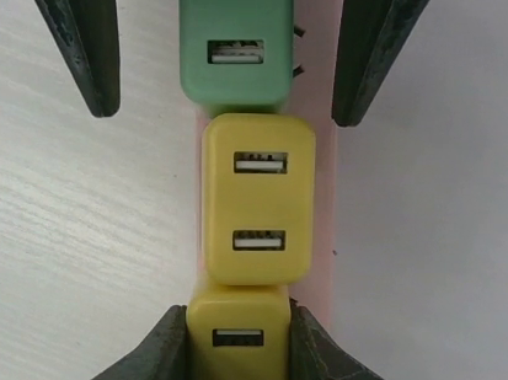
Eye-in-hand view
- Quick check: the yellow plug near (260, 145) wider than 0.46 inches? True or false?
- true
- Tell me the distance from the viewpoint to the yellow plug near (260, 145). Round it. Don't use digits.
- five inches
